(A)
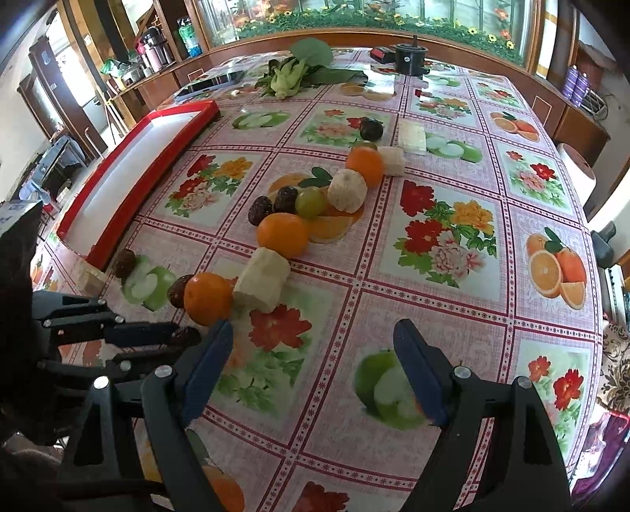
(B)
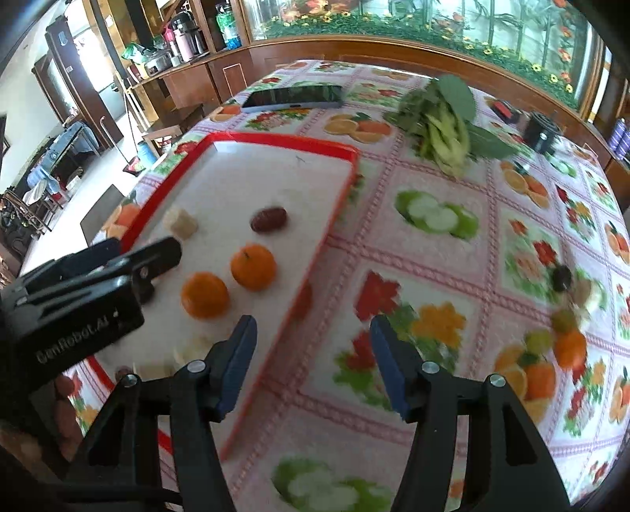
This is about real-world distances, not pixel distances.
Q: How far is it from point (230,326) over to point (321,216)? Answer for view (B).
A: From point (230,326) to point (321,216) it is 12.0 centimeters.
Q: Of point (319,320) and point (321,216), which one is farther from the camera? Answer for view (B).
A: Checking point (321,216) against point (319,320), the farther from the camera turns out to be point (321,216).
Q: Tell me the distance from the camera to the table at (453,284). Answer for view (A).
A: The camera's distance to the table at (453,284) comes out to 15.2 centimeters.
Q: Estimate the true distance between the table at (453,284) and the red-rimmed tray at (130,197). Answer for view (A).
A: A straight line from the table at (453,284) to the red-rimmed tray at (130,197) would be 32.7 centimeters long.
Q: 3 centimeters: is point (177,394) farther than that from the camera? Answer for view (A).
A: yes
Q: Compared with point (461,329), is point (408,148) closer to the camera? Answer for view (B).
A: no
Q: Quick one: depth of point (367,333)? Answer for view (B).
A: Measured from the camera, point (367,333) is 16.2 centimeters away.
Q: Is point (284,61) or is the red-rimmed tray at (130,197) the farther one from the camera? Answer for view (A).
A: Checking point (284,61) against the red-rimmed tray at (130,197), the farther from the camera turns out to be point (284,61).
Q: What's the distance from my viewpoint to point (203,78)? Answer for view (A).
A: The z-distance from the camera to point (203,78) is 46.7 centimeters.
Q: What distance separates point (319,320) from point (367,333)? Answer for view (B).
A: Straight-line distance, point (319,320) to point (367,333): 3.6 centimeters.
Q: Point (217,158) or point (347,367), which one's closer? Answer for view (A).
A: Between point (347,367) and point (217,158), the one more in the foreground is point (347,367).
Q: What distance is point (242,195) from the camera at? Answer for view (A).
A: Along the camera's viewing axis, point (242,195) is 21.9 centimeters out.
